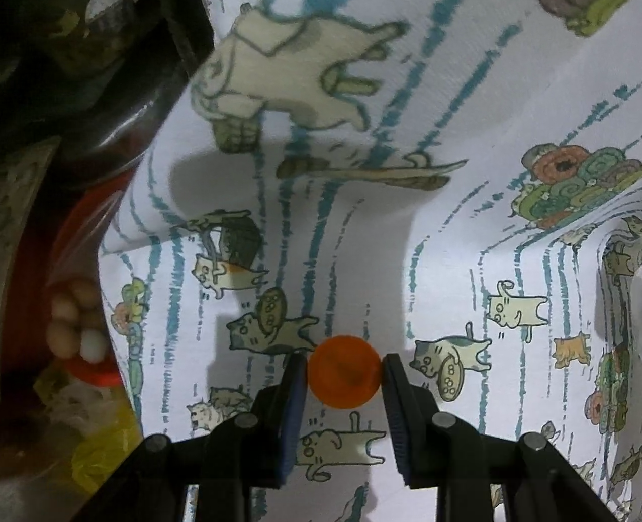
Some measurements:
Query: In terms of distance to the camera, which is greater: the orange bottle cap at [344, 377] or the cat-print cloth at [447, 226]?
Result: the cat-print cloth
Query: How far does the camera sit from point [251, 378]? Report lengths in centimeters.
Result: 15.9 cm
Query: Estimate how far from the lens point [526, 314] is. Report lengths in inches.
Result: 6.6 in
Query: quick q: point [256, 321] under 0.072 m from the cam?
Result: no
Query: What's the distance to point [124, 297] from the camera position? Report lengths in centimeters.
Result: 16.5 cm
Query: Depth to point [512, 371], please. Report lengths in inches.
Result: 6.2 in
